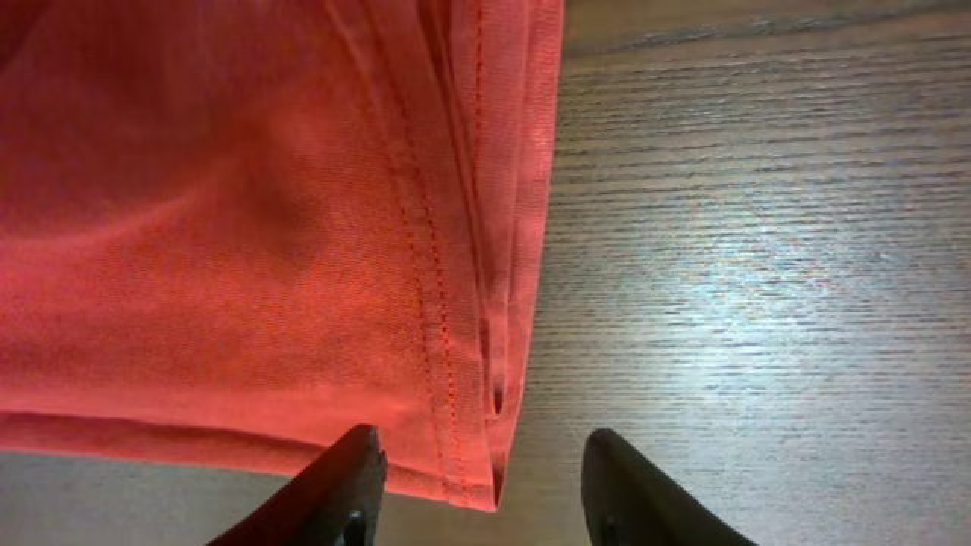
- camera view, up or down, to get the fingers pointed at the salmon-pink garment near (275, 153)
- Up, in its own frame.
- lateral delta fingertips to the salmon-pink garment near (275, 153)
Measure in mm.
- 44 millimeters left, approximately.
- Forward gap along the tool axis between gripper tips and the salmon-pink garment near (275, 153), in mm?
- 33 millimeters or so.
